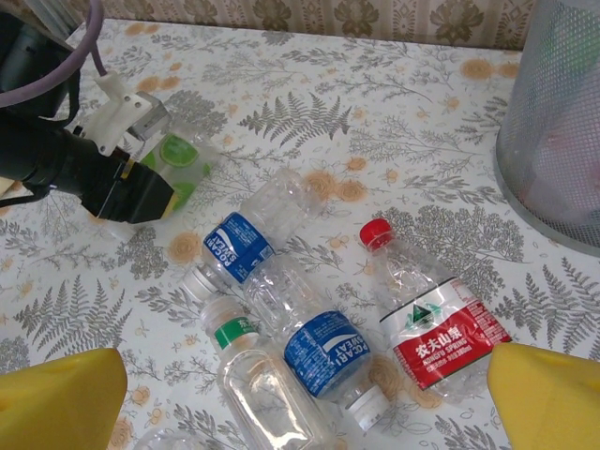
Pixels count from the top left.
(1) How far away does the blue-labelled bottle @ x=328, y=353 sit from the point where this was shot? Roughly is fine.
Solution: 28 cm
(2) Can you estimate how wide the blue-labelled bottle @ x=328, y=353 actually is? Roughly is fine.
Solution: 6 cm
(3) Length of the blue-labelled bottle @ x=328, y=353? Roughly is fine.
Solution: 16 cm
